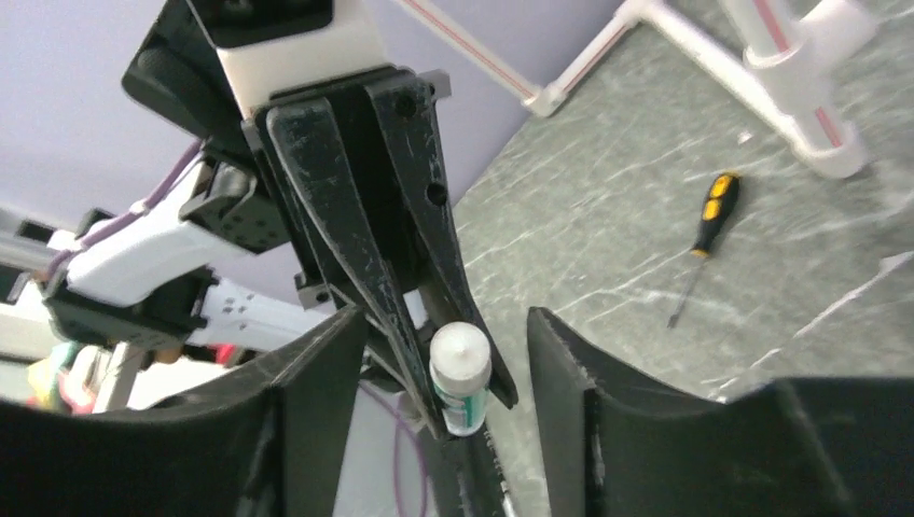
> Can I get the width of the glue stick? A rough figure will do.
approximately 2 centimeters
> The glue stick and the black-handled screwdriver: which is further from the camera?
the black-handled screwdriver
